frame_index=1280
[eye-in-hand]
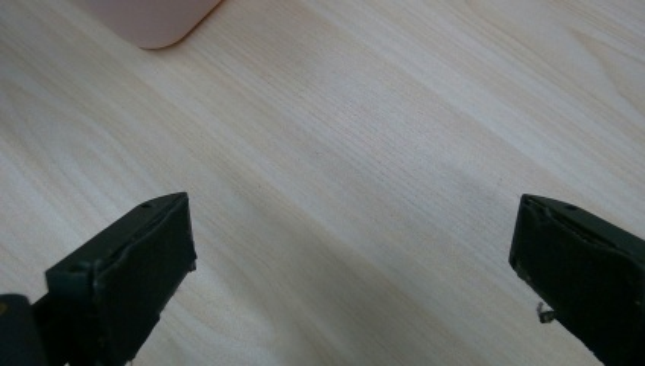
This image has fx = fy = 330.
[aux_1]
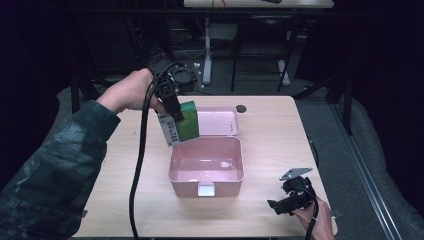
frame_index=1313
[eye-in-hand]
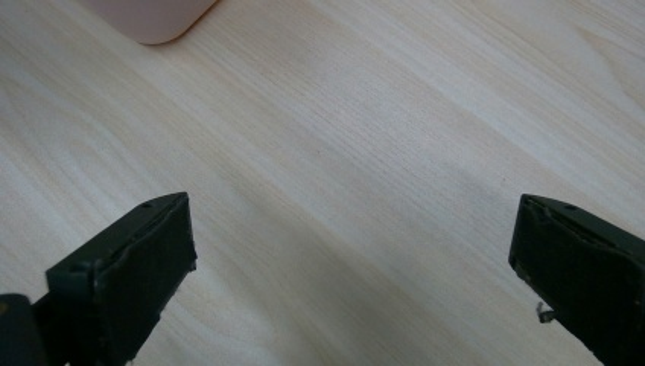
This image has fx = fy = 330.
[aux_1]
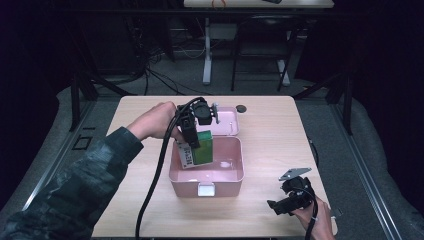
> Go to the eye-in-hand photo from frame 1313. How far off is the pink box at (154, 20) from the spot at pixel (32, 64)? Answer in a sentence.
The distance of the spot at pixel (32, 64) from the pink box at (154, 20) is about 6.1 cm.
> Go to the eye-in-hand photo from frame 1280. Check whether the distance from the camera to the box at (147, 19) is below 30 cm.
Yes
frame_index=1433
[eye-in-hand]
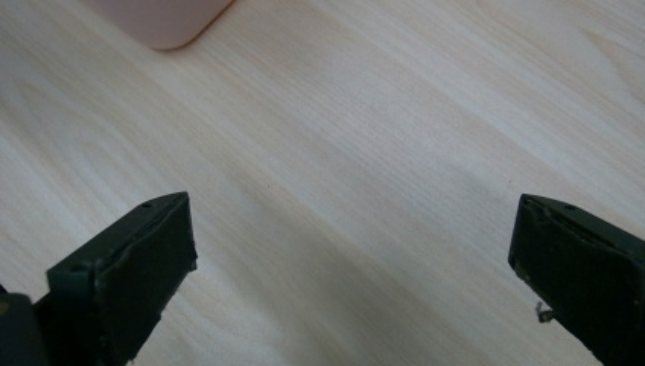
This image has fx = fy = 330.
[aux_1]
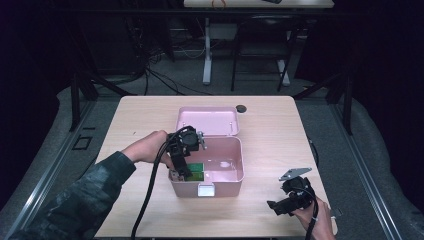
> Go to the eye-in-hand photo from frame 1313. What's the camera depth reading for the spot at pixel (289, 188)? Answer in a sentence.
Looking through the camera, the spot at pixel (289, 188) is about 14.1 cm away.
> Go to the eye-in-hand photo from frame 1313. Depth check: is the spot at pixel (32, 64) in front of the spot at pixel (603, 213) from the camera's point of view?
No
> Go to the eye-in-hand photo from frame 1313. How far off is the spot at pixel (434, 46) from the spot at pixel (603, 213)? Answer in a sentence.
The straight-line distance between the spot at pixel (603, 213) and the spot at pixel (434, 46) is 10.2 cm.
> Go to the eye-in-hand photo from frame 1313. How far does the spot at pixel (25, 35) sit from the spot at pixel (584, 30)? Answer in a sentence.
The real-world distance between the spot at pixel (584, 30) and the spot at pixel (25, 35) is approximately 27.1 cm.
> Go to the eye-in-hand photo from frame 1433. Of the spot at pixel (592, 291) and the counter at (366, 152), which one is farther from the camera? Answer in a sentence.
Given the counter at (366, 152) and the spot at pixel (592, 291), the farther one from the lens is the counter at (366, 152).
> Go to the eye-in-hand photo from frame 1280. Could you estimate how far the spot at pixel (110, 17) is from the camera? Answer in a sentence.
The camera's distance to the spot at pixel (110, 17) comes out to 16.6 cm.
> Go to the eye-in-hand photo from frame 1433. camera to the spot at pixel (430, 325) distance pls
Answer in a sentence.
The z-distance from the camera to the spot at pixel (430, 325) is 12.9 cm.
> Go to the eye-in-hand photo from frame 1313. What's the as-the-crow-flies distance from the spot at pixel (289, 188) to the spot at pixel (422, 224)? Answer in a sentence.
The estimated distance from the spot at pixel (422, 224) to the spot at pixel (289, 188) is 5.7 cm.
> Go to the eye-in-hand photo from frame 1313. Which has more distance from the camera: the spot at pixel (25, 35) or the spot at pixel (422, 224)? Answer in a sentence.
From the camera's viewpoint, the farther of the spot at pixel (422, 224) and the spot at pixel (25, 35) is the spot at pixel (25, 35).
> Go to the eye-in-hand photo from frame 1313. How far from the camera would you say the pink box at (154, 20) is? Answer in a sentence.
The z-distance from the camera to the pink box at (154, 20) is 16.2 cm.
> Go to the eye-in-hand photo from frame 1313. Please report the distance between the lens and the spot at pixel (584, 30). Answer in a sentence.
The camera sees the spot at pixel (584, 30) at a depth of 15.6 cm.
